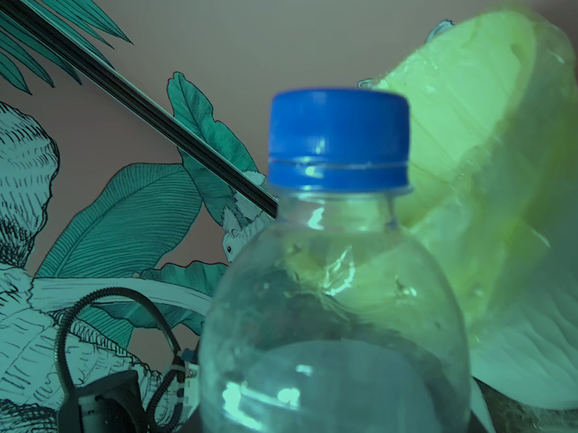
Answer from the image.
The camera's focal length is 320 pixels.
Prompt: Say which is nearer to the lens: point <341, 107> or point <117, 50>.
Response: Point <341, 107>, I think.

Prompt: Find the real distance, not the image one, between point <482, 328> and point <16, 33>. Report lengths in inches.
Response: About 37.6in, straight-line.

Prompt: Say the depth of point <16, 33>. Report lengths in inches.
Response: About 28.3in from the camera.

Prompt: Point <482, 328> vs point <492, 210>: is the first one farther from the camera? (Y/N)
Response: Y

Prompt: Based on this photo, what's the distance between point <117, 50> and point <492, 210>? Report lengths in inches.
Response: It comes to 31.2in.

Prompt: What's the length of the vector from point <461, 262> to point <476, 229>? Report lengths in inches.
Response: About 0.9in, straight-line.

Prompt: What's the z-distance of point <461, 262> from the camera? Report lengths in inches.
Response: About 7.0in from the camera.

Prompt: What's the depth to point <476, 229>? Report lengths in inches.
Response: Around 6.5in.

